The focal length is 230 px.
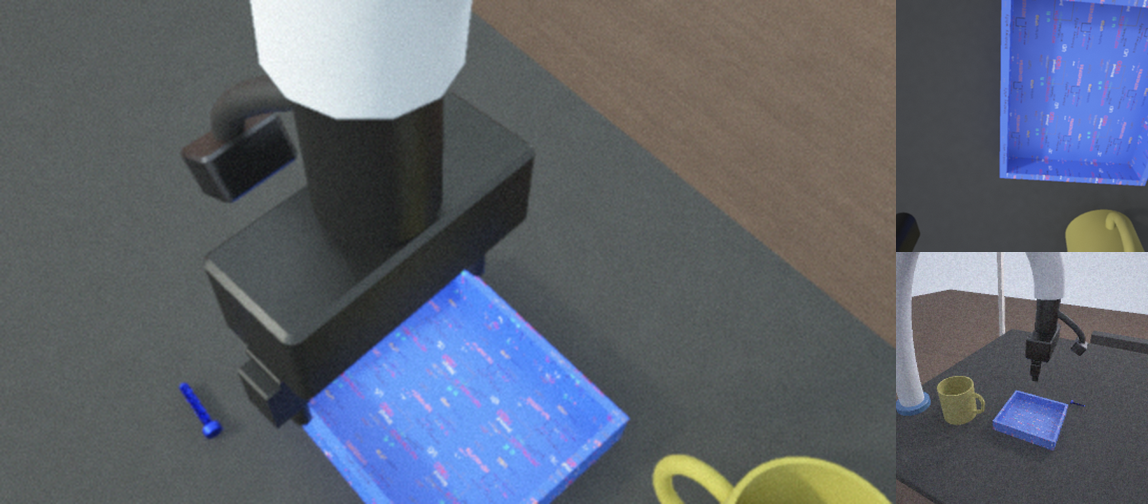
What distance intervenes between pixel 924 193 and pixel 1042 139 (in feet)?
0.521

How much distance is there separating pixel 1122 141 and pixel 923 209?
249mm

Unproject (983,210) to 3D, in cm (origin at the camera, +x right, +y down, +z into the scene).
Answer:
(-4.8, 10.7, 29.3)

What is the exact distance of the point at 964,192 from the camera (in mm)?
279

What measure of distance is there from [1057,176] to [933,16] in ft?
0.579

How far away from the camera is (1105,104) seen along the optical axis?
0.703 feet

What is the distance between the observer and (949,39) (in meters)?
0.195

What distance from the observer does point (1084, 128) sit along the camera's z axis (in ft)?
0.746

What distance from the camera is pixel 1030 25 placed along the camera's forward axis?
7.26 inches

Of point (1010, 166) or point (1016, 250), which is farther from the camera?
point (1016, 250)

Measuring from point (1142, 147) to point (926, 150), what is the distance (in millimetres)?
223

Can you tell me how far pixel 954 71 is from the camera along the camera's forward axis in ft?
0.684

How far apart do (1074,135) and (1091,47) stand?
8.6cm

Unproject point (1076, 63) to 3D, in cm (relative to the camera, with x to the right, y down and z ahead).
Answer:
(4.7, -5.3, 19.7)

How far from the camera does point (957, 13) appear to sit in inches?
7.31

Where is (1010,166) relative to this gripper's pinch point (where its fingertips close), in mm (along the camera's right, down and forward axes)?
(-25, 4, 147)

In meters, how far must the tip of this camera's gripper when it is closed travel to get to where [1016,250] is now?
0.283

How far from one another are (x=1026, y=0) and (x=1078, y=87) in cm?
8.3

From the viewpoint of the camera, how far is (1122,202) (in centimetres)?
27.9

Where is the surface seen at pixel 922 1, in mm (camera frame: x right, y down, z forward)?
(-77, -96, 183)

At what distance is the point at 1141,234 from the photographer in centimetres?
30.5
